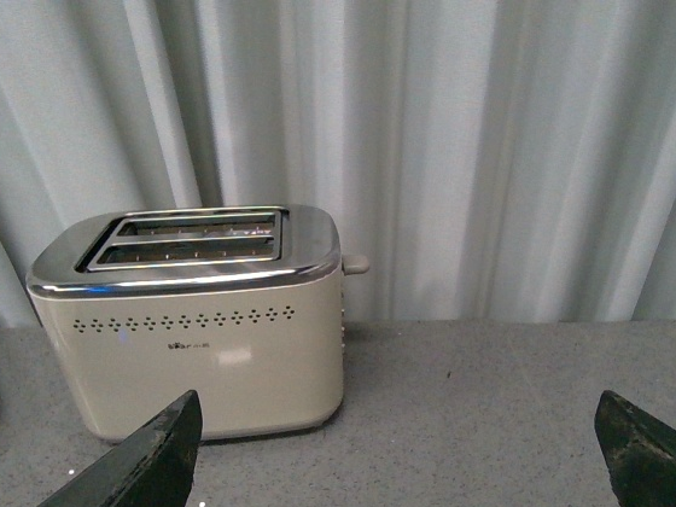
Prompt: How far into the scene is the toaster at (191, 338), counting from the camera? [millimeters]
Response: 377mm

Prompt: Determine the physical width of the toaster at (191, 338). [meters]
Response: 0.236m

